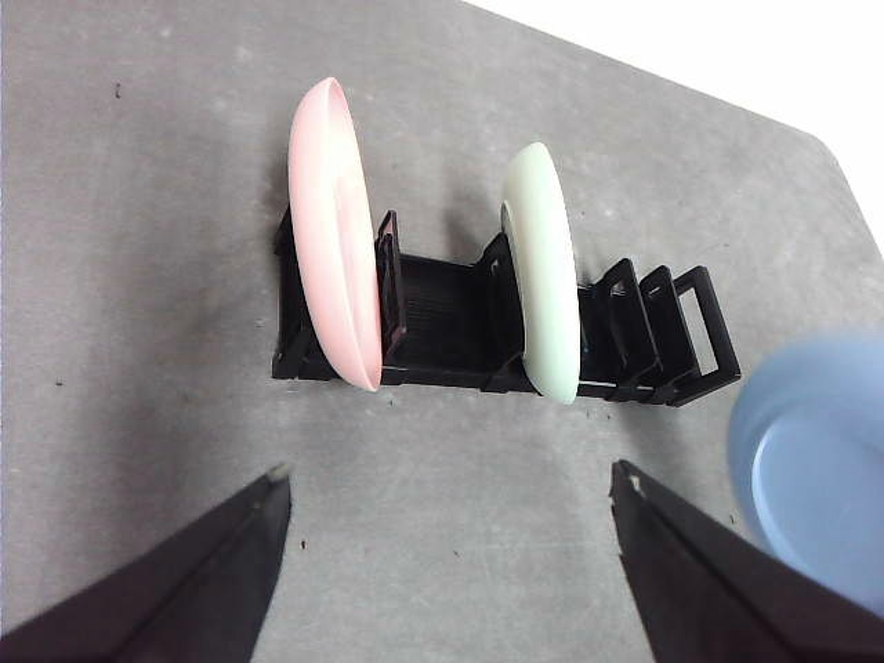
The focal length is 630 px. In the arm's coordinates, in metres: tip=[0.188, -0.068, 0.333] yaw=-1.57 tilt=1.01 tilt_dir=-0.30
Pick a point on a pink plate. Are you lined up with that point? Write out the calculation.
Pink plate: at (326, 180)
Spot straight below the gripper: (220, 661)
Offset right in the image ≈ -0.013 m (as if seen from straight overhead; perspective puts the point's pixel right of the landing spot)
Offset up in the image ≈ 0.201 m
Image right, in the arm's axes = (cos(yaw), sin(yaw)) = (cos(-1.57), sin(-1.57)) = (0.001, -1.000)
Image up, in the arm's axes = (-sin(yaw), cos(yaw)) = (1.000, 0.001)
Move = offset right × image right + offset up × image up = -0.013 × (0.001, -1.000) + 0.201 × (1.000, 0.001) = (0.201, 0.013) m
New position = tip + move = (0.188, -0.068) + (0.201, 0.013) = (0.389, -0.055) m
Length of the move = √(0.201² + 0.013²) = 0.201 m
Lined up (within 0.02 m)? 0.201 ≥ 0.02, so no
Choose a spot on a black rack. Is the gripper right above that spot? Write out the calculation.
Black rack: at (452, 332)
Spot straight below the gripper: (220, 661)
Offset right in the image ≈ 0.137 m
Offset up in the image ≈ 0.249 m
Image right, in the arm's axes = (cos(yaw), sin(yaw)) = (cos(-1.57), sin(-1.57)) = (0.001, -1.000)
Image up, in the arm's axes = (-sin(yaw), cos(yaw)) = (1.000, 0.001)
Move = offset right × image right + offset up × image up = 0.137 × (0.001, -1.000) + 0.249 × (1.000, 0.001) = (0.249, -0.137) m
New position = tip + move = (0.188, -0.068) + (0.249, -0.137) = (0.437, -0.205) m
Length of the move = √(0.249² + (-0.137)²) = 0.284 m
Lined up (within 0.02 m)? 0.284 ≥ 0.02, so no
